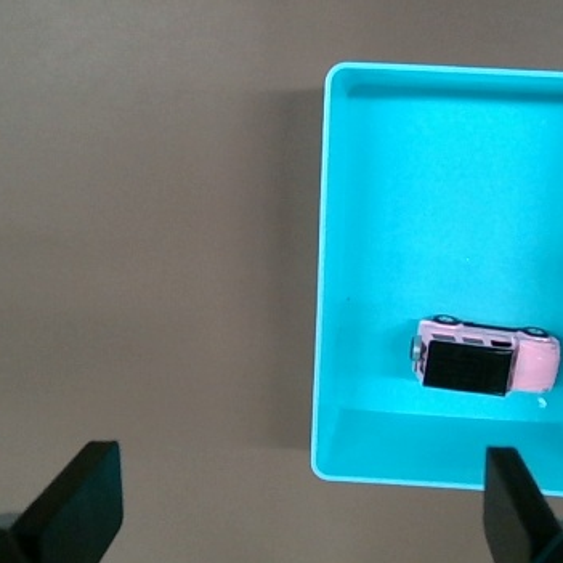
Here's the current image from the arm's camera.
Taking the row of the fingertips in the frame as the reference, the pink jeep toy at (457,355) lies above it.
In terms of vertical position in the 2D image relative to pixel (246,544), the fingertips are further up.
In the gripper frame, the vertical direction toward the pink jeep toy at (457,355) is down.
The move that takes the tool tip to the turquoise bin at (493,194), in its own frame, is 140 millimeters right, 49 millimeters up and 382 millimeters forward.
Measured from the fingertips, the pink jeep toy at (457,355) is 369 millimeters away.
